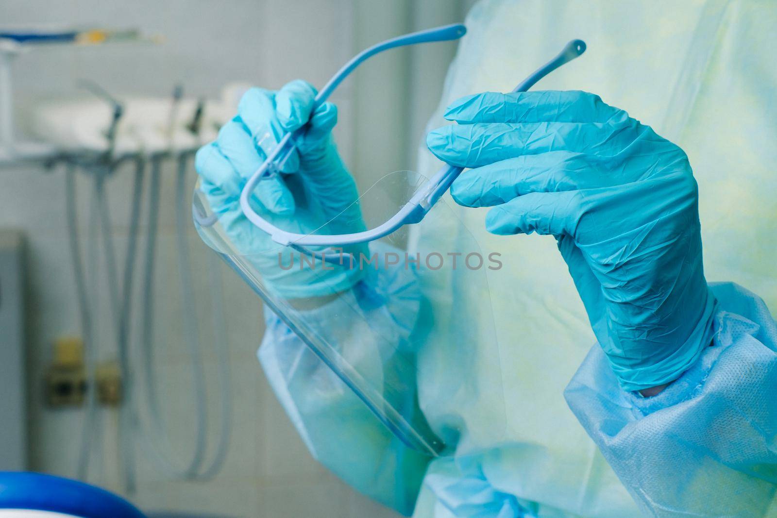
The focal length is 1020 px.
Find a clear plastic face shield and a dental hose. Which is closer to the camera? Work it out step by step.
Clear plastic face shield: at (379, 283), depth ~ 54.1 cm
Dental hose: at (114, 301), depth ~ 109.2 cm
Comparison: 54.1 < 109.2
Closer to the camera: clear plastic face shield
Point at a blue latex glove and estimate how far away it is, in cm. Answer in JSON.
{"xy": [594, 215], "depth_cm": 46.9}
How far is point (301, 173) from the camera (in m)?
0.579
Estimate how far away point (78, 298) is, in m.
1.099
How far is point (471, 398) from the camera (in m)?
0.550
